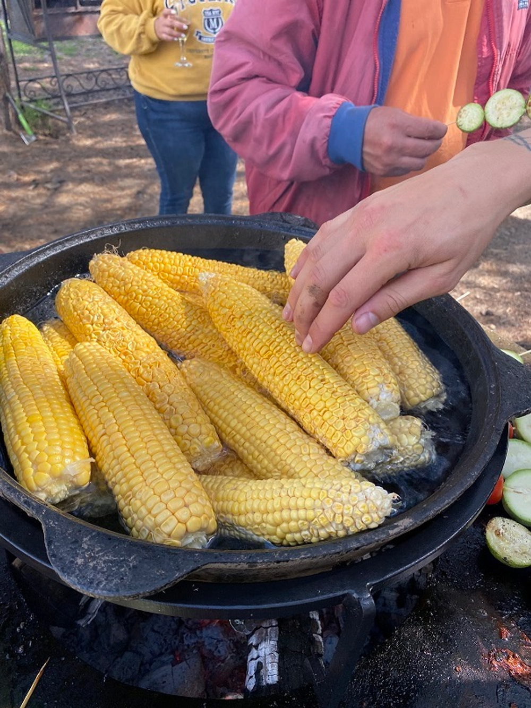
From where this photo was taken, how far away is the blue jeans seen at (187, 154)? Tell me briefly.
About 8.3 feet.
